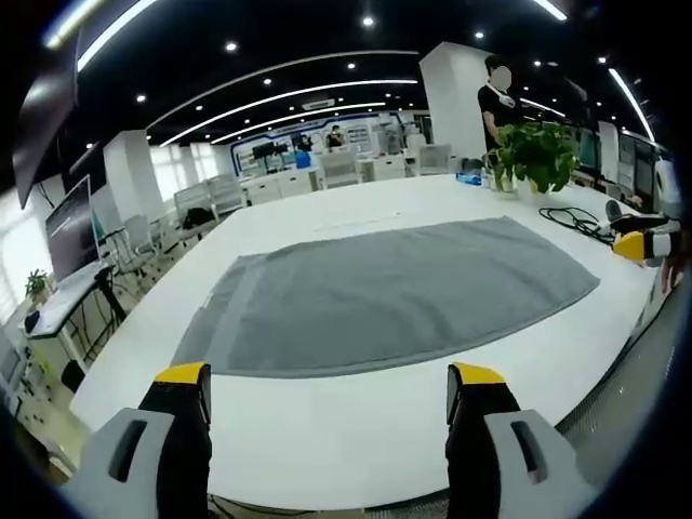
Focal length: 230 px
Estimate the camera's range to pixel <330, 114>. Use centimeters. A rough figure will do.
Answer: about 527 centimeters
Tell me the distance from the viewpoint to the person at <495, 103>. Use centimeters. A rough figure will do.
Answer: about 103 centimeters
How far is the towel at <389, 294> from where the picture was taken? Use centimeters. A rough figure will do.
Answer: about 31 centimeters
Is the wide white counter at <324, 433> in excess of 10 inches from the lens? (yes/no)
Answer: no
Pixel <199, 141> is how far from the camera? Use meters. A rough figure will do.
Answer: about 5.07 meters
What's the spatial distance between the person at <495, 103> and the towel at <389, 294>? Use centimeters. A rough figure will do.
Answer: about 175 centimeters
